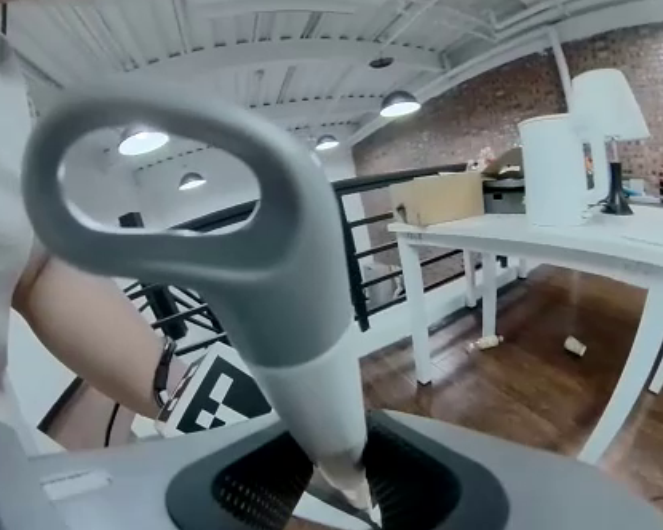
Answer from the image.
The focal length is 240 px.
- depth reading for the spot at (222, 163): 5.25 m.
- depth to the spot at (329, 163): 6.16 m.
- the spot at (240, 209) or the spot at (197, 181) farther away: The spot at (197, 181).
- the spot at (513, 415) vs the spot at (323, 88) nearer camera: The spot at (513, 415).
